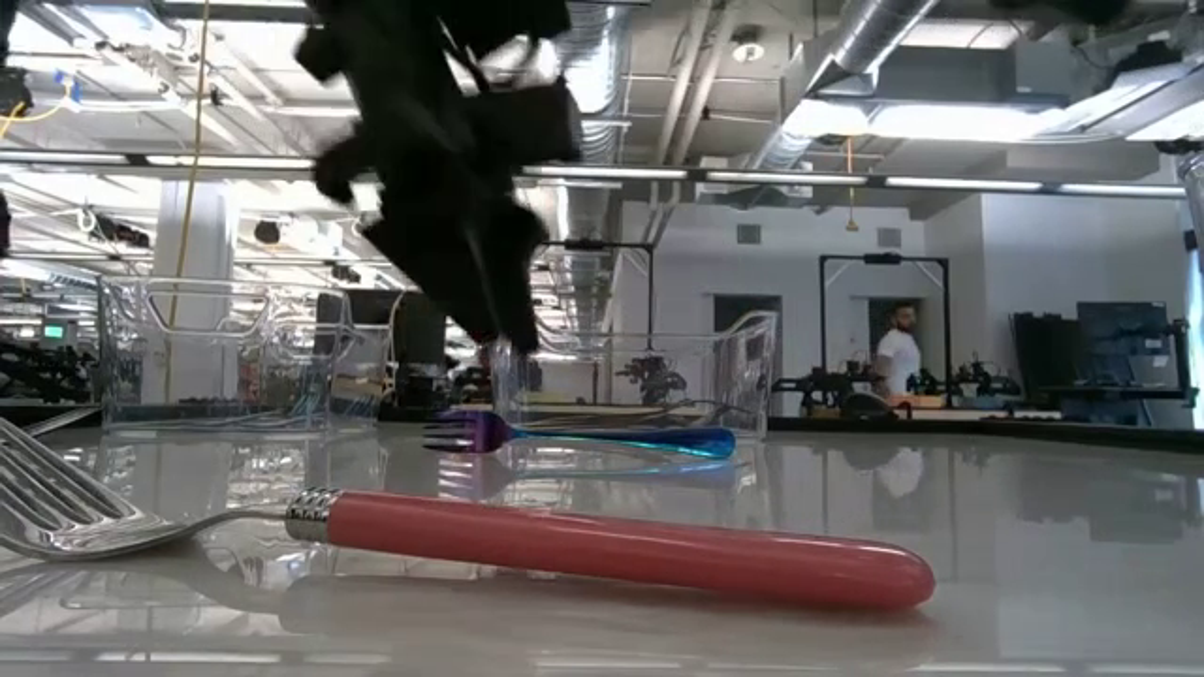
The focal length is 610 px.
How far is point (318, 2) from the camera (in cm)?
36.1
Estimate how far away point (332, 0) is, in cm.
35.8
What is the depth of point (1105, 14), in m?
0.300
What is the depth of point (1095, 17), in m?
0.304
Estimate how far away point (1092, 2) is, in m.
0.304
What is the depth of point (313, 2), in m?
0.364
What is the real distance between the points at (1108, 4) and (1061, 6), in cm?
2.2
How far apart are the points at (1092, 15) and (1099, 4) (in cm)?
0.5
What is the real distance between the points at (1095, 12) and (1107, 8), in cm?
0.5
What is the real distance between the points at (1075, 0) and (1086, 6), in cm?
0.6
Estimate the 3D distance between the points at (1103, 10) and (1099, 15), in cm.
0.4
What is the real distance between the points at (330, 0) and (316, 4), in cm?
1.2
